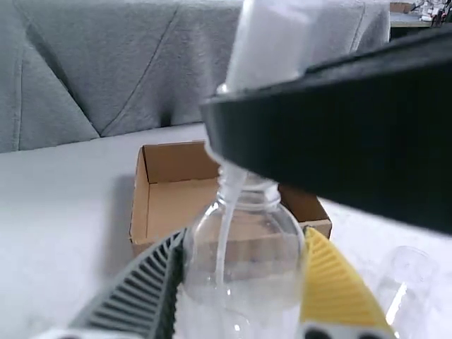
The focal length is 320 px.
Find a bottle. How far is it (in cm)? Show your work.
Position in the image: (253, 303)
Opposite edges: (183, 249), (302, 257)
Apparent span = sqrt((302 - 183)**2 + (257 - 249)**2) = 119 px
True span ~ 3.9 cm
Depth = focal length * true span / apparent span = 320 * 3.9 / 119 = 10.5 cm
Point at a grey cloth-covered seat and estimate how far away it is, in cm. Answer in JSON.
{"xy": [93, 68], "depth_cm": 41.3}
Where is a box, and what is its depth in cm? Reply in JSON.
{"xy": [176, 185], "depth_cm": 41.3}
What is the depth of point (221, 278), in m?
0.101
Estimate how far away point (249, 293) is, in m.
0.102
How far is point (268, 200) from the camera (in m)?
0.097
